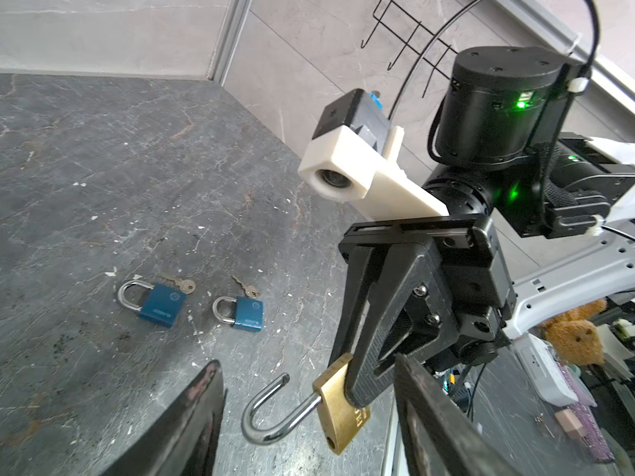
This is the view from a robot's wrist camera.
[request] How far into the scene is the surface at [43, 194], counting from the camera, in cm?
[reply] The surface at [43, 194] sits about 29.3cm away.
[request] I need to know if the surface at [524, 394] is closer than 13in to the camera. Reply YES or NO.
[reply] NO
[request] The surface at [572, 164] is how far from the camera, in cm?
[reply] Maybe 21.2cm.
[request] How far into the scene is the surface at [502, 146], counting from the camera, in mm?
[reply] That's 171mm.
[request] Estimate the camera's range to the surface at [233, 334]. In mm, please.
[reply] Maybe 323mm.
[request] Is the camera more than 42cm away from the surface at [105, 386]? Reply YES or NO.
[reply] NO
